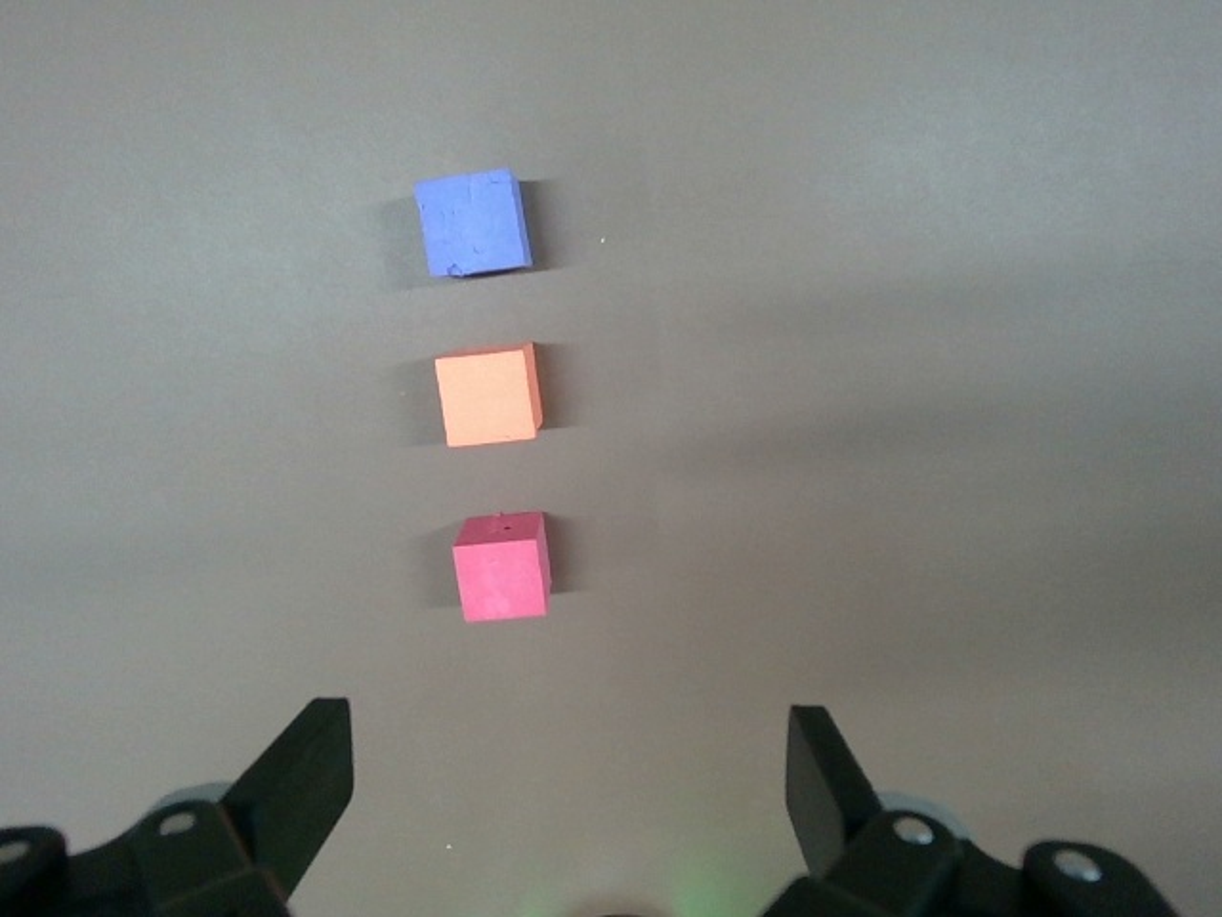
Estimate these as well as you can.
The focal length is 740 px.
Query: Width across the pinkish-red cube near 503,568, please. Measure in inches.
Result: That'd be about 2.6 inches.
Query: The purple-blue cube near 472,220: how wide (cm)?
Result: 6.1 centimetres or so.
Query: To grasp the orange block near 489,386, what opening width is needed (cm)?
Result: 6.5 centimetres
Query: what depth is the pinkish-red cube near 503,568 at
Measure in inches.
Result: The pinkish-red cube near 503,568 sits about 20.7 inches away.
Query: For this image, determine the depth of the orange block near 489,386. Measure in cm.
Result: Close to 48.7 centimetres.
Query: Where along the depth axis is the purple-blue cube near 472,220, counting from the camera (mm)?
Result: It's about 464 millimetres away.
